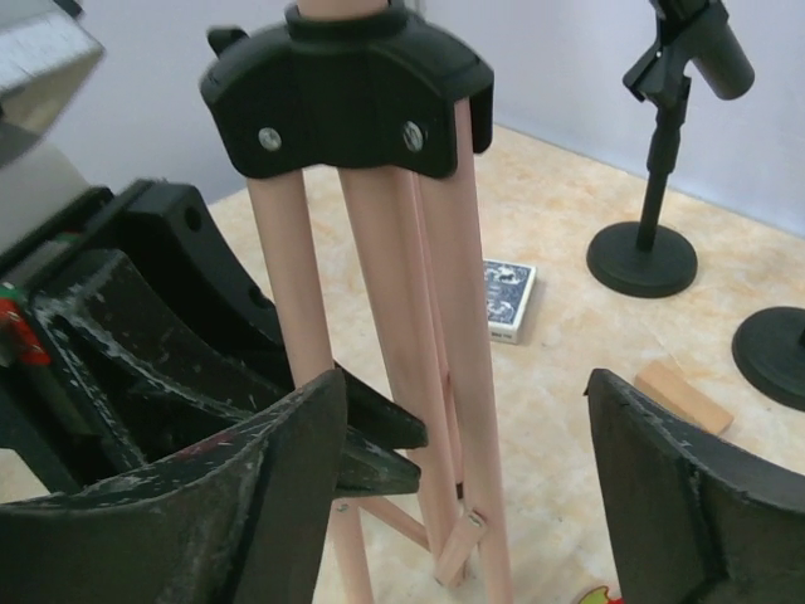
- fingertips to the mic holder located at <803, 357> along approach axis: 17.0cm
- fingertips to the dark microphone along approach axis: 34.6cm
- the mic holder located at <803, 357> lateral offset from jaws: right 26.5cm
